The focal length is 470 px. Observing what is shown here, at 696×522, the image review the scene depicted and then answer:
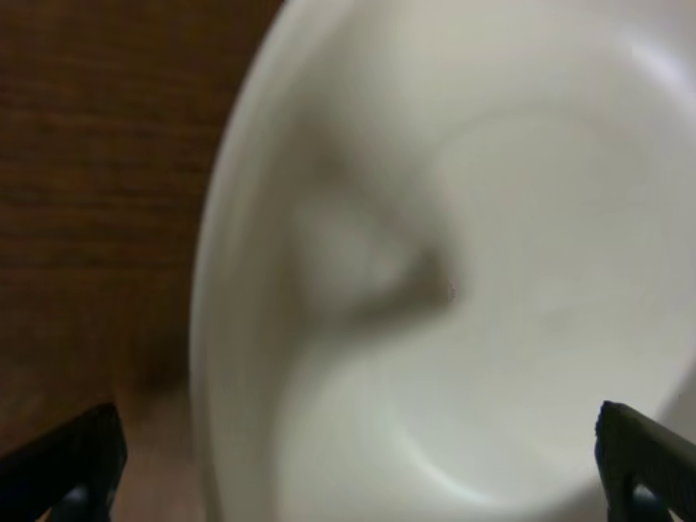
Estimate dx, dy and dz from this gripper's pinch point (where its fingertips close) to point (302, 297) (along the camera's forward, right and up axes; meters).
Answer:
(0.024, -0.012, 0.025)

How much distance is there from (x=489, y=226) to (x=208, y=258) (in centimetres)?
7.9

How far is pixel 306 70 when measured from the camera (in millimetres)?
117

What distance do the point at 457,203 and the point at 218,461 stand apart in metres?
0.091

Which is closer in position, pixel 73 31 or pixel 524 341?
pixel 73 31

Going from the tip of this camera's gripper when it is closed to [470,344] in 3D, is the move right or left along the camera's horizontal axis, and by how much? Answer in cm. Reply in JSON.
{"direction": "right", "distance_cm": 3.5}

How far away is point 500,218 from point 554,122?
0.034 meters

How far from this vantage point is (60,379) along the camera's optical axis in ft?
0.331

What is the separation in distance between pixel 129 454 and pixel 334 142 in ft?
0.288

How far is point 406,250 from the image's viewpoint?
127mm

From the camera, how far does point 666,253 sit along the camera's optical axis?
0.522 feet

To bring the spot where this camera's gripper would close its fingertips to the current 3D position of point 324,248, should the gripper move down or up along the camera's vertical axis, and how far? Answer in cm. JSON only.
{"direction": "up", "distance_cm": 3.8}

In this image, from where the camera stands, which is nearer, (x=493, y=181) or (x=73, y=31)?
(x=73, y=31)

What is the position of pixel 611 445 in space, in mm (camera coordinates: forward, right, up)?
(90, 51, -36)

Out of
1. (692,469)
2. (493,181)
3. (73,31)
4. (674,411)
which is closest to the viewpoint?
(692,469)

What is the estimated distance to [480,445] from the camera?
0.137 meters

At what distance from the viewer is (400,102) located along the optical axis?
124 mm

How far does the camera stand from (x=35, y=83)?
3.92 inches

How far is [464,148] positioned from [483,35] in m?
0.031

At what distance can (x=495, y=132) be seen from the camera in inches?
5.29

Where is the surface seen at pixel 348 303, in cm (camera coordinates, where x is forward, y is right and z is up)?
(12.2, 0.0, -1.1)

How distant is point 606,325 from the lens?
6.02 inches

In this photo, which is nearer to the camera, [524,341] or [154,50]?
[154,50]

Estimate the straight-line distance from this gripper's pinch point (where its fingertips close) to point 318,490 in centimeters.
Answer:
3.6

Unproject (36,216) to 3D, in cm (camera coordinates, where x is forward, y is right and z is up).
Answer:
(10.0, -6.6, 0.9)

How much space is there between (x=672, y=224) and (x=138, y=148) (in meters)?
0.166

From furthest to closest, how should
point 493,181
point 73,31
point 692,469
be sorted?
point 493,181 > point 73,31 > point 692,469
